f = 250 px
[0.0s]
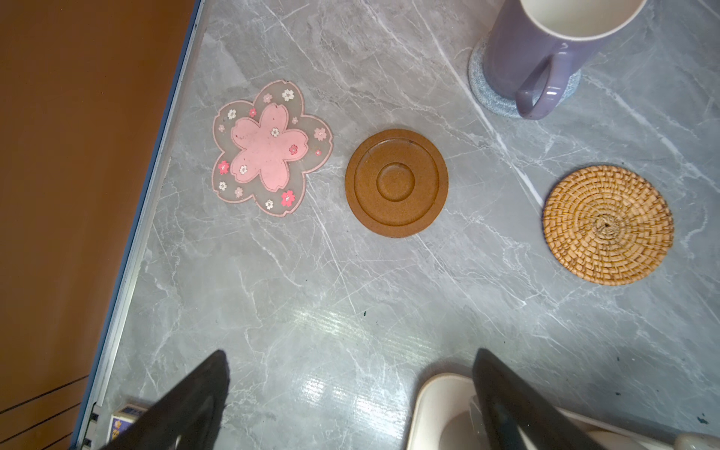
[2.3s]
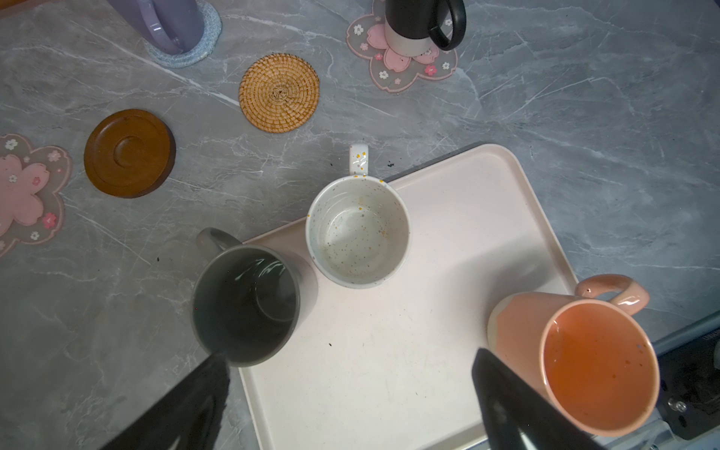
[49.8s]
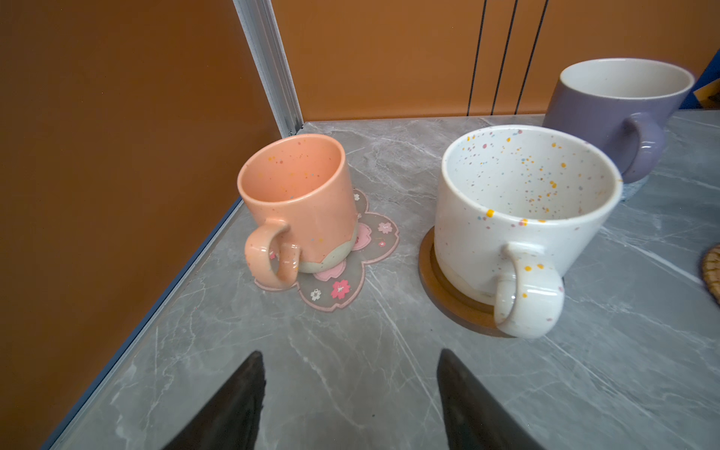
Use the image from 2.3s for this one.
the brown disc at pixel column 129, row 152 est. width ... 11.4 cm
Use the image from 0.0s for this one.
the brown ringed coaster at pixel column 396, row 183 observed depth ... 27.3 cm
